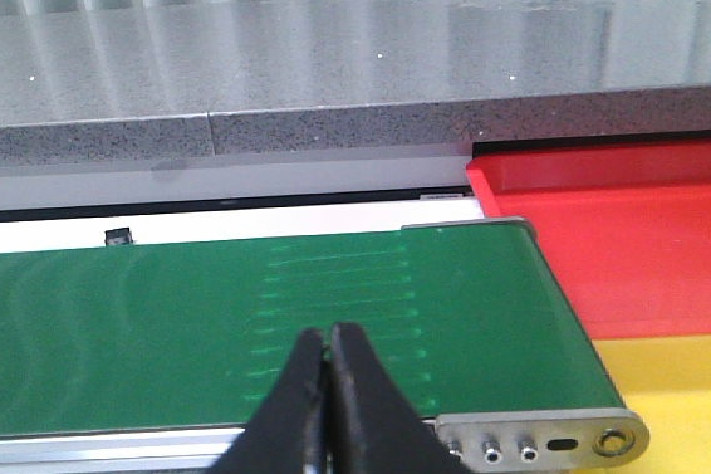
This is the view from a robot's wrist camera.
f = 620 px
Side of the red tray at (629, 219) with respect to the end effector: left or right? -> right
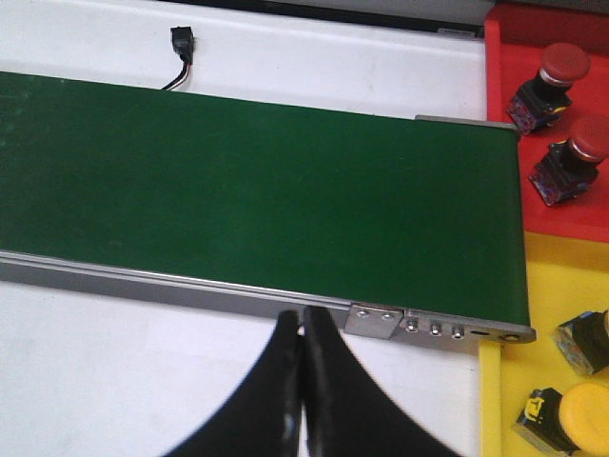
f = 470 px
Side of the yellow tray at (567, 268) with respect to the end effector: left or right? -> right
